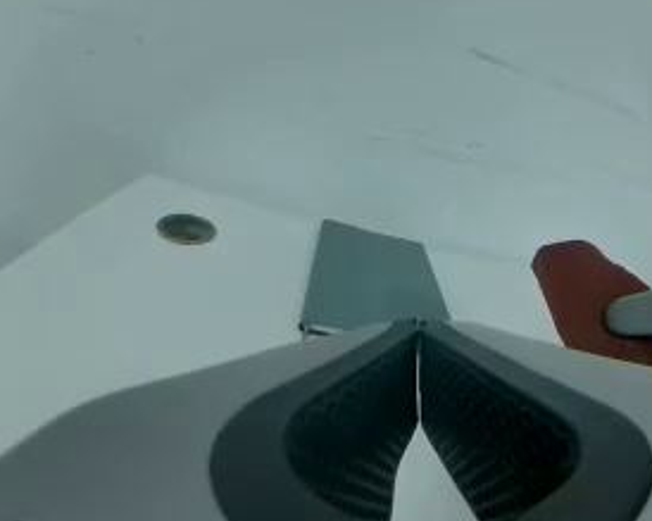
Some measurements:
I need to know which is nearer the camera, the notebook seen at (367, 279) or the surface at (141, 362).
The surface at (141, 362).
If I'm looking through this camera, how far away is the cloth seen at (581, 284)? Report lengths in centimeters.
22.2 centimeters.
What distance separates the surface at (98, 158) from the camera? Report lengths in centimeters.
54.8 centimeters.
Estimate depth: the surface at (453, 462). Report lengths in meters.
0.099 meters.
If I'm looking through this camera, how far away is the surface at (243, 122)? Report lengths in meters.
0.500 meters.
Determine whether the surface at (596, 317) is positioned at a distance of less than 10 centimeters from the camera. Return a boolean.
False
